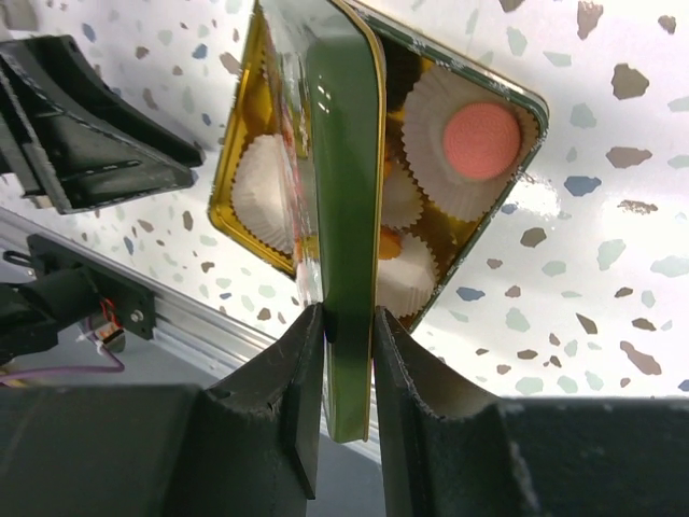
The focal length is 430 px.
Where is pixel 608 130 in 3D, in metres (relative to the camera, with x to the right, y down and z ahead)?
(0.140, -0.074, 0.230)

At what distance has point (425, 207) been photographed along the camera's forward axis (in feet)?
0.84

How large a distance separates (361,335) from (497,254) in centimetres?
17.7

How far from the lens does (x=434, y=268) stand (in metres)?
0.27

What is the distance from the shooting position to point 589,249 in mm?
259

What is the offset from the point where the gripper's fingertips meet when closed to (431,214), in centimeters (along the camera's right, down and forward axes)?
(4.9, -4.8, 10.9)

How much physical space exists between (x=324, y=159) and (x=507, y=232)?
0.21m

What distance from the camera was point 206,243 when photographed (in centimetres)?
40.1

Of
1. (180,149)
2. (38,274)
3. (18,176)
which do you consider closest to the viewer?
(18,176)

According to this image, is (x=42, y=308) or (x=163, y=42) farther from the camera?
(x=42, y=308)

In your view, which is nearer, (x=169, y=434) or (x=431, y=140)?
(x=169, y=434)

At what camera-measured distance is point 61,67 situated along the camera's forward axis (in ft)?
0.94

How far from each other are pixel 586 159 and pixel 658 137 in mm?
35

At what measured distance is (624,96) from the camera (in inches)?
8.69

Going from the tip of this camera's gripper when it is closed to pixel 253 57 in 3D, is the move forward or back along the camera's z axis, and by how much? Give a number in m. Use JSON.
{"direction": "forward", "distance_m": 0.080}

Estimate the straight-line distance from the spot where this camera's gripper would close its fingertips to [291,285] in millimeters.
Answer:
233

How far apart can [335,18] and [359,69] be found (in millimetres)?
23

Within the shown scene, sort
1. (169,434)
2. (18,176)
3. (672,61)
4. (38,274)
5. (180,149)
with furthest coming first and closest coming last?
(38,274) → (180,149) → (18,176) → (672,61) → (169,434)

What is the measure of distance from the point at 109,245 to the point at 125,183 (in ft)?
0.71

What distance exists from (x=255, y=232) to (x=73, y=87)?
0.544ft

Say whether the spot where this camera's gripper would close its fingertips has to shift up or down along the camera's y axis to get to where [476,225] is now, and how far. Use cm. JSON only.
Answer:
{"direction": "up", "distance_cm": 4.1}

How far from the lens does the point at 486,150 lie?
0.23m

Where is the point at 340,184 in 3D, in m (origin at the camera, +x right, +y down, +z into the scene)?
(-0.003, -0.020, 0.103)

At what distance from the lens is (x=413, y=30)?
0.821 feet

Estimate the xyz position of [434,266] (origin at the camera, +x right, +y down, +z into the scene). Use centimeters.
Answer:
(5.2, 0.1, 27.3)

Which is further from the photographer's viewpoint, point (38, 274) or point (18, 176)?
point (38, 274)

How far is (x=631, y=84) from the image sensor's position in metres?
0.22
